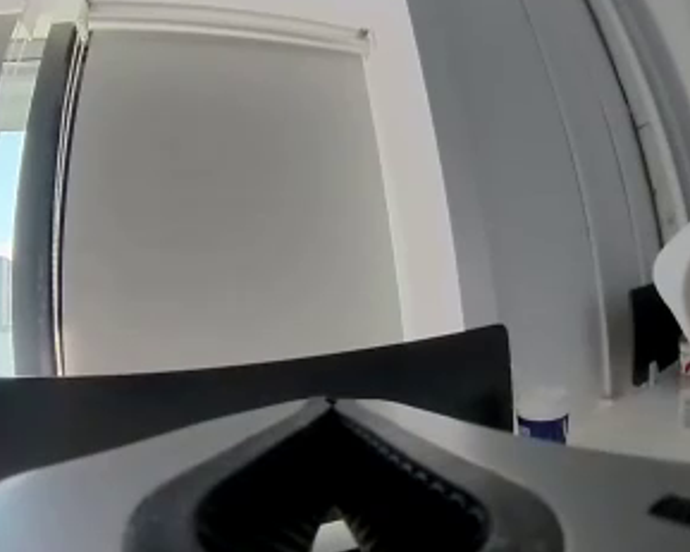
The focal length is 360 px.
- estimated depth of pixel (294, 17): 76.8 cm.
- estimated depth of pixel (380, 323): 81.3 cm.
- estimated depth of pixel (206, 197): 68.6 cm.
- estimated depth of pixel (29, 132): 55.7 cm.
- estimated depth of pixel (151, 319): 62.9 cm.
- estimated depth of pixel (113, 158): 61.6 cm.
